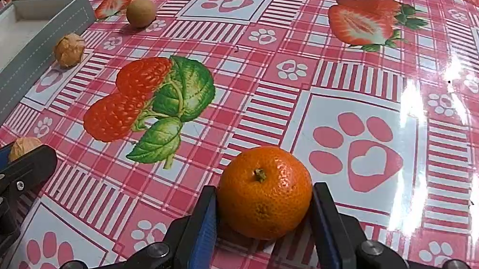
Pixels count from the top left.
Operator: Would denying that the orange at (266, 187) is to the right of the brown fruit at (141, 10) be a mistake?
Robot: Yes.
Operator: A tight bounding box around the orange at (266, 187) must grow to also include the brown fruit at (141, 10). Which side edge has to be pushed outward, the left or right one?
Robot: Left.
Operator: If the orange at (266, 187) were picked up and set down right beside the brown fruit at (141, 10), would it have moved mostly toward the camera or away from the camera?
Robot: Away from the camera.
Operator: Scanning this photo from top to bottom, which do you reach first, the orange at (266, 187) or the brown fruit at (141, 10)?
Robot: The brown fruit.
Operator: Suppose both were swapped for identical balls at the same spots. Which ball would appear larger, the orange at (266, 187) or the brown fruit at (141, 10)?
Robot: The orange.
